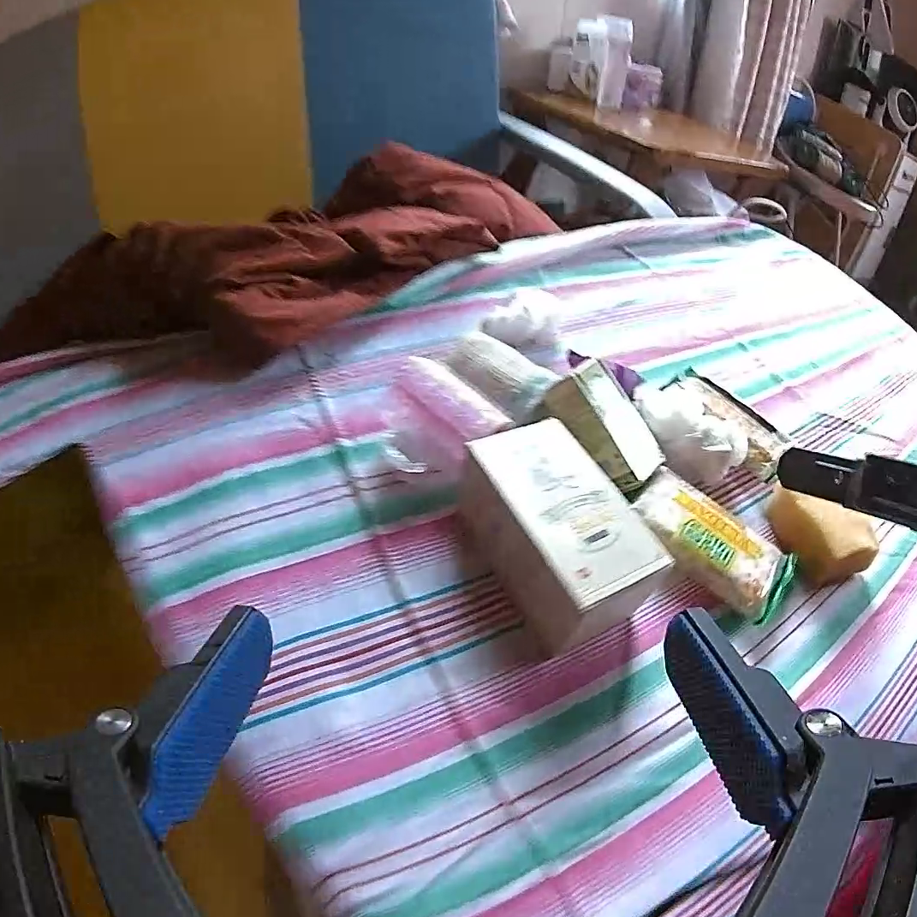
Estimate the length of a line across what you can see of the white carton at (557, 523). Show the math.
Actual size: about 6.9 cm
Edges: (493, 568), (613, 485)
Apparent size = sqrt((613 - 493)^2 + (568 - 485)^2) = 146 px
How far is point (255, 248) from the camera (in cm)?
34.1
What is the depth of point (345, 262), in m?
0.38
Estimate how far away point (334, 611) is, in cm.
23.3
